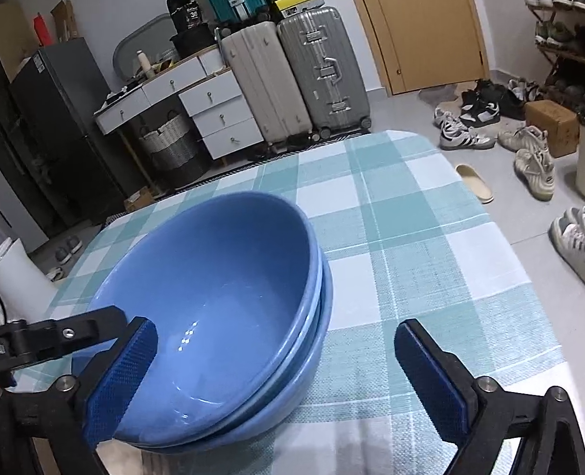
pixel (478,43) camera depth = 1.8 metres.
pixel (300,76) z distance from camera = 1.6 metres.
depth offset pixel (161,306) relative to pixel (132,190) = -1.9 metres.
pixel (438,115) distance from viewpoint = 1.5 metres.
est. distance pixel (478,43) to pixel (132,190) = 3.4 metres.
